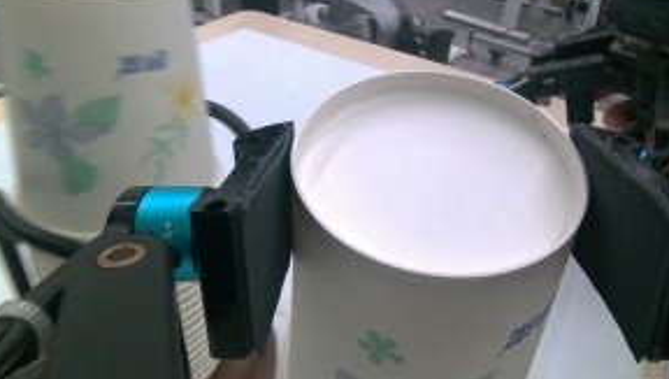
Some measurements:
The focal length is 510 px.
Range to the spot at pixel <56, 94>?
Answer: That's 0.152 m.
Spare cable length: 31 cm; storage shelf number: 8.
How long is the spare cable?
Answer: 31 cm
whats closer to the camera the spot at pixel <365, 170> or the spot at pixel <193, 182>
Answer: The spot at pixel <365, 170> is nearer.
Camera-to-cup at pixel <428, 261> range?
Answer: Close to 0.078 m.
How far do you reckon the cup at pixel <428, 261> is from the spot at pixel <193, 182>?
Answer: About 0.128 m, straight-line.
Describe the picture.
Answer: A pale, flower-patterned cup sits between two black gripper jaws, with a similar cup at the left and a cluttered room behind.
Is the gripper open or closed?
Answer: The gripper is partly open, with its jaws on either side of an object.
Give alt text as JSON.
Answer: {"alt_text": "Black robot gripper jaws around a white floral cup, with another floral cup nearby"}
